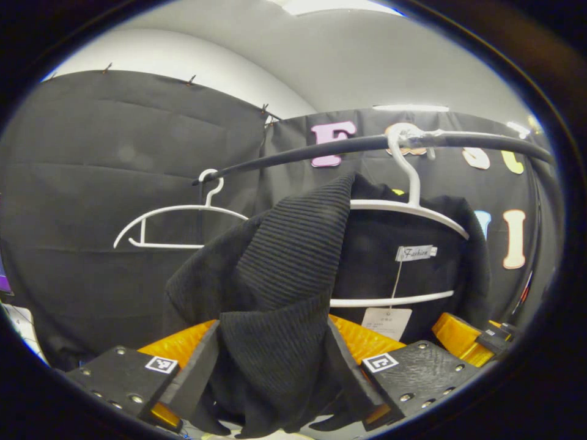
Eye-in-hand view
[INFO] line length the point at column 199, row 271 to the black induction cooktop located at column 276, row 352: can't see any black induction cooktop
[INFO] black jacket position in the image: column 282, row 256
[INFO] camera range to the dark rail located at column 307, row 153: 244 mm
